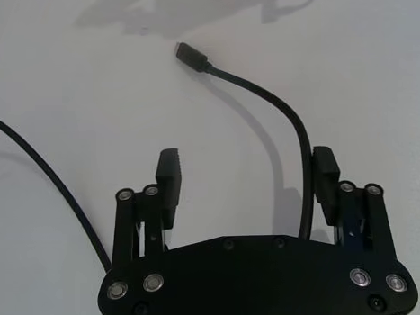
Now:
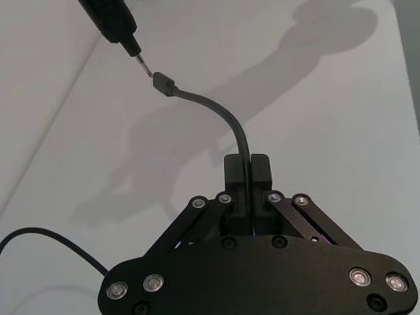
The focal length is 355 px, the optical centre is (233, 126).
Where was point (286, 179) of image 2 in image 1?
[296, 92]
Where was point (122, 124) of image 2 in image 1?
out of view
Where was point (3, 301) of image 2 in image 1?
out of view
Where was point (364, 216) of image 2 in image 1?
[393, 167]
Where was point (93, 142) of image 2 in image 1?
out of view
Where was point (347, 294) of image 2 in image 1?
on the gripper
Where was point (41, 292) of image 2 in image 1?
out of view
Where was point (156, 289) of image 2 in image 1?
on the gripper
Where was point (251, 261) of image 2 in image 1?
on the gripper
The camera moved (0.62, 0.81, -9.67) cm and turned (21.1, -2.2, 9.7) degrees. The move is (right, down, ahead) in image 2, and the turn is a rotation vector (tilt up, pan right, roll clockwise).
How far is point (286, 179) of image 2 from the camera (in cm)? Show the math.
Match in image 1: (296, 92)
Lens distortion: small
Corrected for the turn = (296, 92) rotated by (-21.1, 2.2, -9.7) degrees = (317, 213)
Shift in y = 213 − 179 = 34 px
Pixels from centre = 213 − 126 = 87 px
Depth = (focal length × move down − pixels from centre × move ahead) ÷ shift = (355 × 0.81 − 87 × (-9.67)) ÷ 34 = (287.55 − (-841.29)) ÷ 34 = 1128.84 ÷ 34 = 33.2 cm
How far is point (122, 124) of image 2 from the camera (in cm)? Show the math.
Match in image 1: out of view, so can't triangulate
Depth ≈ 50.6 cm
